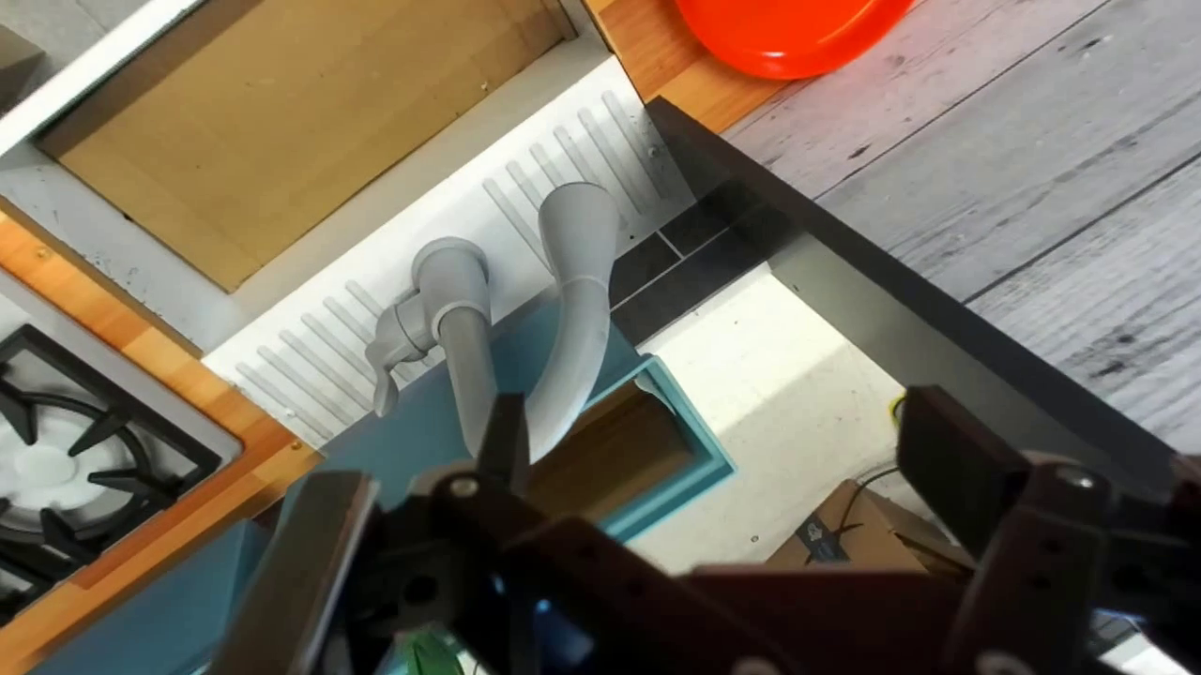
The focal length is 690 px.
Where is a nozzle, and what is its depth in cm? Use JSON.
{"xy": [584, 313], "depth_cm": 26.8}
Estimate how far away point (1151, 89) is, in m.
0.292
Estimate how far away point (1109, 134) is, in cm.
28.7
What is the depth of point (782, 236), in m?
0.323
